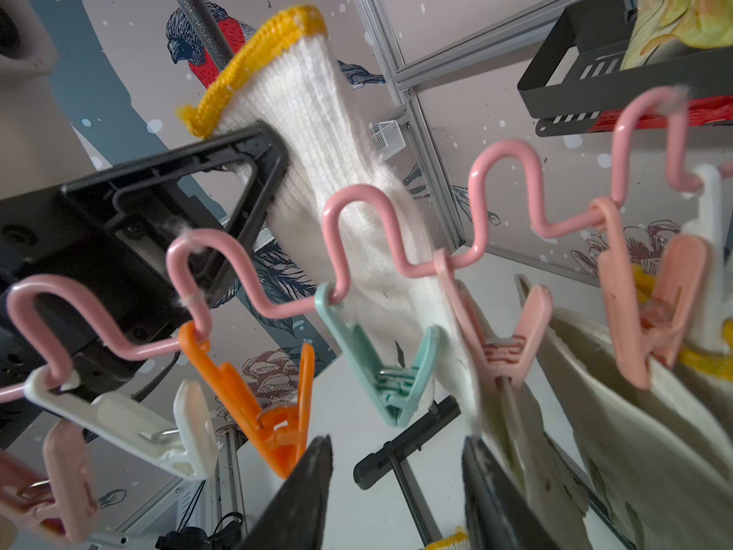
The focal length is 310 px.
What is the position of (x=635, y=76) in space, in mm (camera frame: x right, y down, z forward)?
(216, -148, 227)

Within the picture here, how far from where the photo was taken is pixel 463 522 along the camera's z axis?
38.9cm

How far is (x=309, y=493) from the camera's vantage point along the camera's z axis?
0.254 feet

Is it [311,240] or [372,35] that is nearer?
[311,240]

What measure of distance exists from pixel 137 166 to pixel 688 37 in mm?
345

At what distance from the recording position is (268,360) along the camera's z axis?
75.2 centimetres

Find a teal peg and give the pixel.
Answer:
[379,372]

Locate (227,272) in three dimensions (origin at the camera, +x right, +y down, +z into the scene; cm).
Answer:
(-6.1, -0.1, 14.4)

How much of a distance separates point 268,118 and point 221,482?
73.5 centimetres

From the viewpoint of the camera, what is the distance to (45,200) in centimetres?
12.0

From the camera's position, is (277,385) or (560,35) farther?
(277,385)

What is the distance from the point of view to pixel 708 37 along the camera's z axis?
0.188m

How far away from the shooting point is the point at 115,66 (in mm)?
517

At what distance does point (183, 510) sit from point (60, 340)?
0.712 metres

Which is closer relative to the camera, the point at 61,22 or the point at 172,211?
the point at 172,211

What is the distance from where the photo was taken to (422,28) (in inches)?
22.73

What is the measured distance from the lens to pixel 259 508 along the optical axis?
56.4 centimetres

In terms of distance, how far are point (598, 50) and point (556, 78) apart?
0.159 feet
